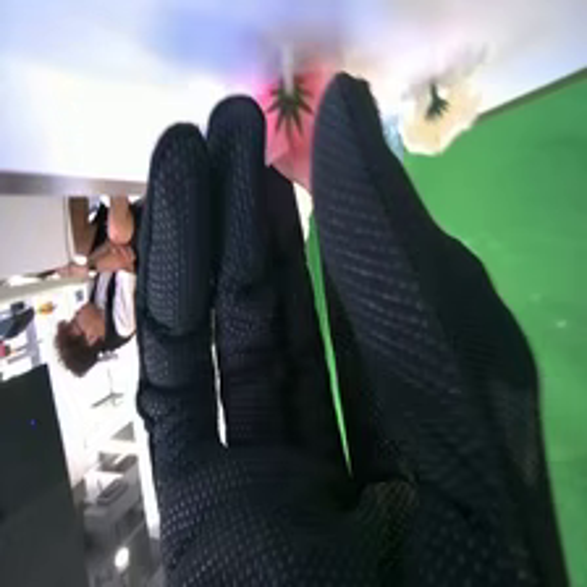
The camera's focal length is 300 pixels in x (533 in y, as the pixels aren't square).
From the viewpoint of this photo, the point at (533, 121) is 100.7 centimeters away.
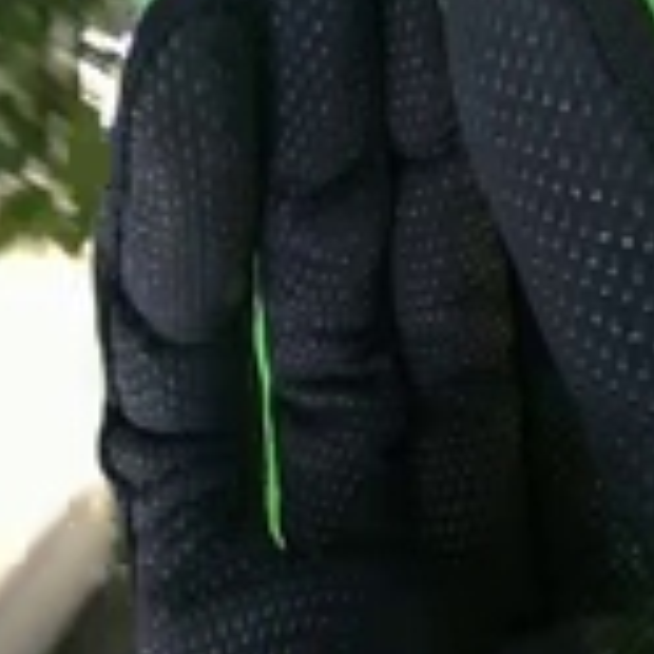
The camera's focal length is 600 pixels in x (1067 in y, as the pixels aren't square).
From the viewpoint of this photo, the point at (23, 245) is 283.9 centimeters away.
